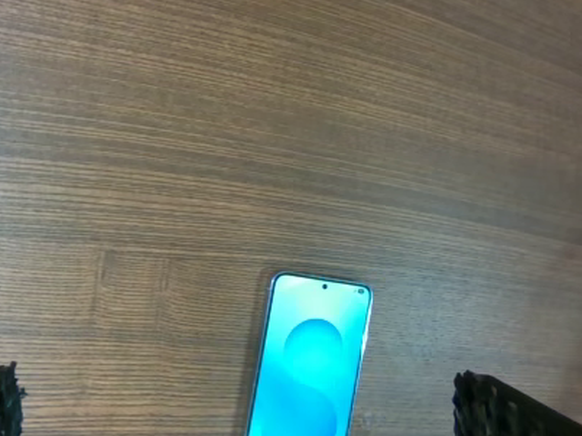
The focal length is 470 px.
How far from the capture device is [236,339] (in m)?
0.285

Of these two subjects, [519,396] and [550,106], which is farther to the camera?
[550,106]

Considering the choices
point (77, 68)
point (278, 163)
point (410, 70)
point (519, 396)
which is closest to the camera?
point (519, 396)

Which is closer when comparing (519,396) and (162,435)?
(519,396)

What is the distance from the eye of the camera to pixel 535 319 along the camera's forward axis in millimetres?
379

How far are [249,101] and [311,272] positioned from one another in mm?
115

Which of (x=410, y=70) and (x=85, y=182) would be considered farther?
(x=410, y=70)

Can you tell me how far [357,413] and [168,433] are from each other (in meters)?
0.127

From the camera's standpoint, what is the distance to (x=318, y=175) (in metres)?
0.308

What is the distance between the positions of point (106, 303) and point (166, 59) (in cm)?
14.6

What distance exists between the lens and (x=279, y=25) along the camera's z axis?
0.298 metres

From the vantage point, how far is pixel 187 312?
27.3 cm

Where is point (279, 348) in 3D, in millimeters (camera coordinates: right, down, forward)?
(-8, 81, 287)

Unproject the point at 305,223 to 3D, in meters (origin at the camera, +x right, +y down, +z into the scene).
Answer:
(0.008, 0.003, 0.304)

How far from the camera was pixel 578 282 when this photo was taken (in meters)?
0.397

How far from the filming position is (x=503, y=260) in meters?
0.367

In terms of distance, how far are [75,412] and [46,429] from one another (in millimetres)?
17

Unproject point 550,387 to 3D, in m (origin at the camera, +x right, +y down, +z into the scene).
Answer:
(0.205, 0.135, 0.386)

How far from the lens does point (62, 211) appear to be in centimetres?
24.7

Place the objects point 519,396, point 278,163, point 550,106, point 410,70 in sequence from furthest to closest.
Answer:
point 550,106 → point 410,70 → point 278,163 → point 519,396

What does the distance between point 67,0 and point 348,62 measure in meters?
0.175

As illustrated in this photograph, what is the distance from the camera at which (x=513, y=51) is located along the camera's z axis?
371 mm
